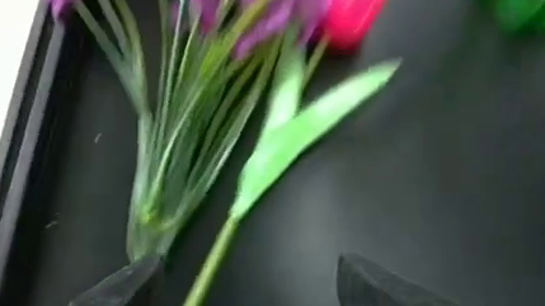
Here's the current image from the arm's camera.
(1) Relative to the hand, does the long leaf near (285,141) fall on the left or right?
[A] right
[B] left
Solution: [A] right
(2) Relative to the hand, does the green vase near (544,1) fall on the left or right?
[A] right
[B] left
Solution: [A] right
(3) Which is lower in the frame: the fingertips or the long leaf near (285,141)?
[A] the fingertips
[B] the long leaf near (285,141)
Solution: [A] the fingertips
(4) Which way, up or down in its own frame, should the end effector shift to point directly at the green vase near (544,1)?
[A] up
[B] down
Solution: [A] up
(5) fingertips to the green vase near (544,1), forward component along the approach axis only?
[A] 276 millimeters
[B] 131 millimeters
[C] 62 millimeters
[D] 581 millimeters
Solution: [B] 131 millimeters
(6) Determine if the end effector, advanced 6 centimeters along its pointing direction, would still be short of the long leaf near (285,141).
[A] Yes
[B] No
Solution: [A] Yes
